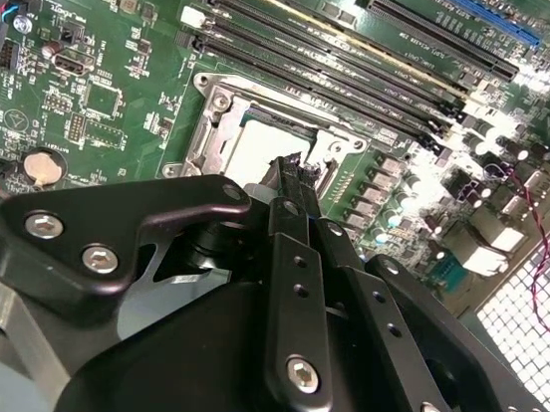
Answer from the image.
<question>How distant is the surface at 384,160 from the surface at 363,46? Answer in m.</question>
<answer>About 0.066 meters</answer>
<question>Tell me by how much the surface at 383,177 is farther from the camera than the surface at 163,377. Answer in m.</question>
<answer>About 0.171 meters</answer>
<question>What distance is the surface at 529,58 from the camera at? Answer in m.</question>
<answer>About 0.212 meters</answer>
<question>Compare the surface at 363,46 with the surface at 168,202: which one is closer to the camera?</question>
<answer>The surface at 168,202</answer>
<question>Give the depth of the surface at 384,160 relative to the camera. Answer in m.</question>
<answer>About 0.230 meters</answer>
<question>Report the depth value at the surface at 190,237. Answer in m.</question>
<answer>About 0.107 meters</answer>
